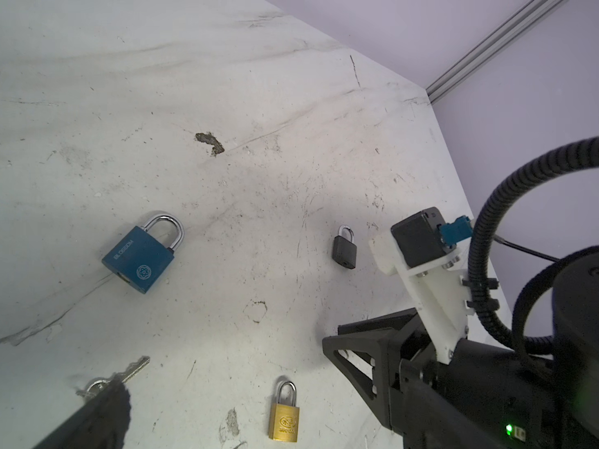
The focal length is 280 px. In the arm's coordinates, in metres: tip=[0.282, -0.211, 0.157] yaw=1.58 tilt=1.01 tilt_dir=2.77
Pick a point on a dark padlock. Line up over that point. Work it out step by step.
Dark padlock: pixel (139, 258)
Where the gripper would land: (171, 392)
Offset right in the picture ≈ -0.039 m
Offset up in the picture ≈ 0.086 m
Picture right, in the arm's axes = (cos(yaw), sin(yaw)) = (cos(1.58), sin(1.58)) = (-0.009, 1.000)
Picture up, in the arm's axes = (-sin(yaw), cos(yaw)) = (-1.000, -0.009)
Move = offset right × picture right + offset up × picture up = -0.039 × (-0.009, 1.000) + 0.086 × (-1.000, -0.009) = (-0.086, -0.040) m
New position = tip + move = (0.282, -0.211) + (-0.086, -0.040) = (0.196, -0.251) m
Distance to move = √((-0.086)² + (-0.040)²) = 0.095 m
Already lined up (within 0.02 m)? 0.095 ≥ 0.02, so no
